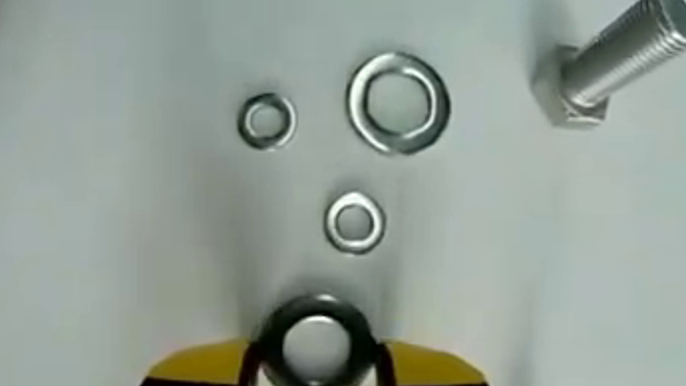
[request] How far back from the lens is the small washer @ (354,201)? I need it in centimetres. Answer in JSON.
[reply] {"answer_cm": 13.0}
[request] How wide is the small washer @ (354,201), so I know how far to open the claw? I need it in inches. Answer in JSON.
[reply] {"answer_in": 0.7}
